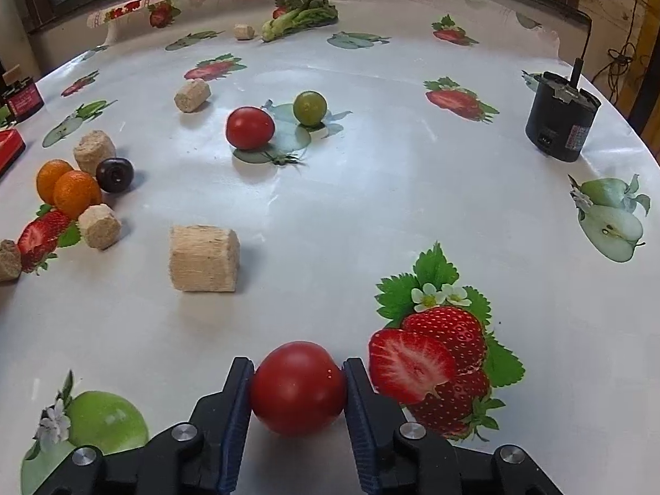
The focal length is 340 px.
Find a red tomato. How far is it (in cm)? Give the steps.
Pixel: (297, 389)
Opposite edges: (269, 354), (323, 427)
Apparent size = sqrt((323 - 269)^2 + (427 - 354)^2) = 91 px
True size: about 2.9 cm
Depth = focal length * true size / apparent size = 340 * 2.9 / 91 = 10.8 cm
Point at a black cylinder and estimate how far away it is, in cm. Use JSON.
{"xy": [561, 117], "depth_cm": 18.5}
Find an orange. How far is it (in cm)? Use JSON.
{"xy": [75, 192], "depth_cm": 17.8}
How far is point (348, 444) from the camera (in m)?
0.12
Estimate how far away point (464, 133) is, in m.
0.23
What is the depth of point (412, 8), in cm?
39.7
